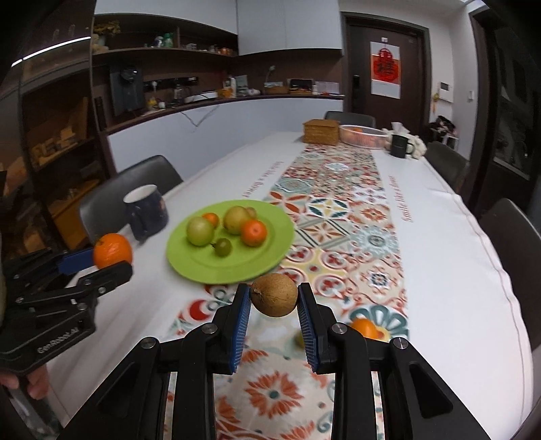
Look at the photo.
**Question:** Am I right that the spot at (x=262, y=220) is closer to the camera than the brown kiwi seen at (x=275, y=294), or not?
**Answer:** no

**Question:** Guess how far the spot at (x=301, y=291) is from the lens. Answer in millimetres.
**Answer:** 110 millimetres

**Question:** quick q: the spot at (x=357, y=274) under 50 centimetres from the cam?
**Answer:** yes

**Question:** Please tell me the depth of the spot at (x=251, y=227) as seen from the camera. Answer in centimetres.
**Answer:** 32.0 centimetres

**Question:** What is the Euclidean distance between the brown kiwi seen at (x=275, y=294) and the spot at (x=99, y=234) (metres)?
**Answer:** 0.512 metres

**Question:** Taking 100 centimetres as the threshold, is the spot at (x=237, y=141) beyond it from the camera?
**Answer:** yes

